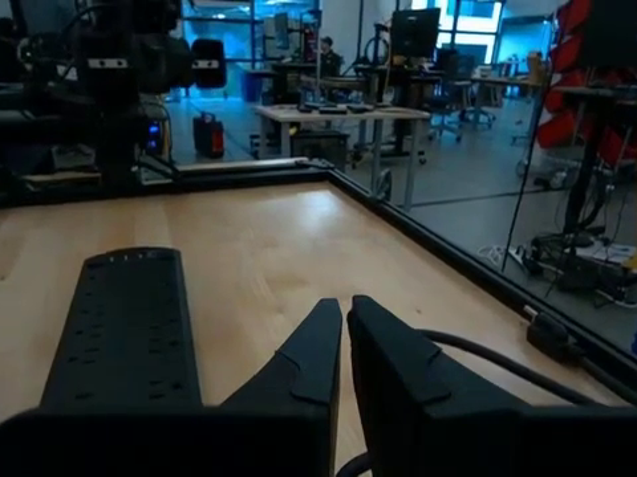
> What distance is there between point x=543, y=198 and point x=458, y=188 in feet?
2.3 ft.
> Between point x=33, y=310 and point x=592, y=70, what's closest to the camera?
Point x=33, y=310.
> Please estimate how far point x=592, y=70 lies from point x=458, y=215. In feet, please.
4.0 ft.
> Has point x=458, y=215 got more than 5.6 ft of space between it and the camera? Write 1 for yes and 0 for no.
1
> How much distance separates the camera from point x=23, y=27 in feet?
2.6 ft.
> Checking: how far is point x=33, y=310 from point x=591, y=395 in feet?
1.6 ft.
> Are the camera and point x=591, y=395 less than 2 ft apart? Write 1 for yes and 0 for no.
1
